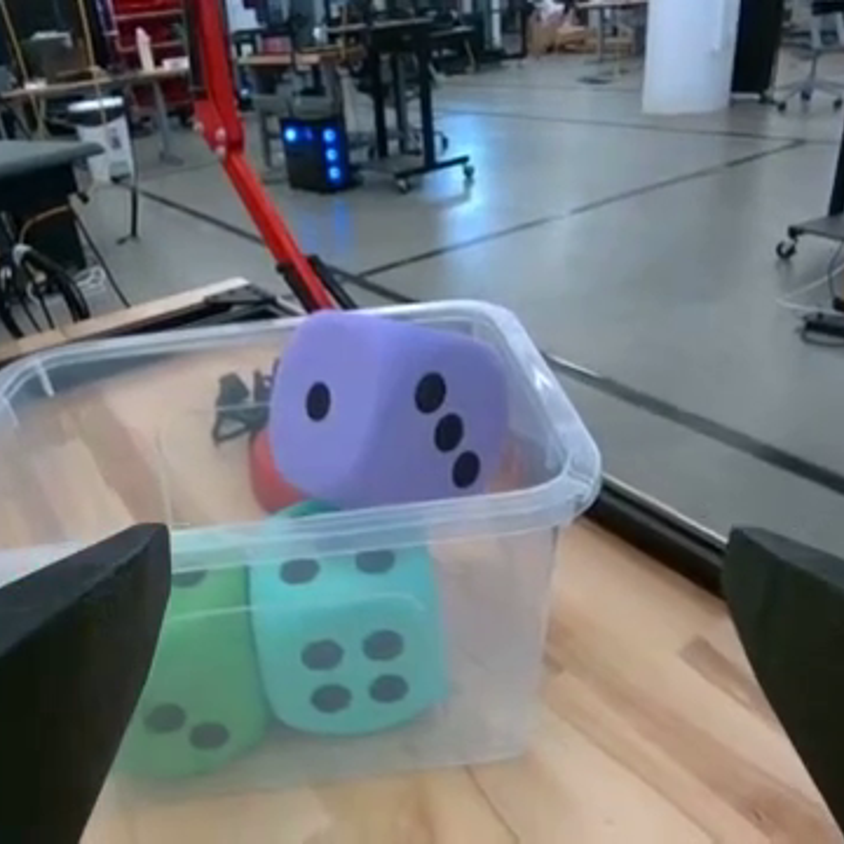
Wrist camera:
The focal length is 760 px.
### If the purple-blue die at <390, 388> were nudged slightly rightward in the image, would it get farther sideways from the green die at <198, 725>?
yes

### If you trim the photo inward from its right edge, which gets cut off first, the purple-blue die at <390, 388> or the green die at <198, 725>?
the purple-blue die

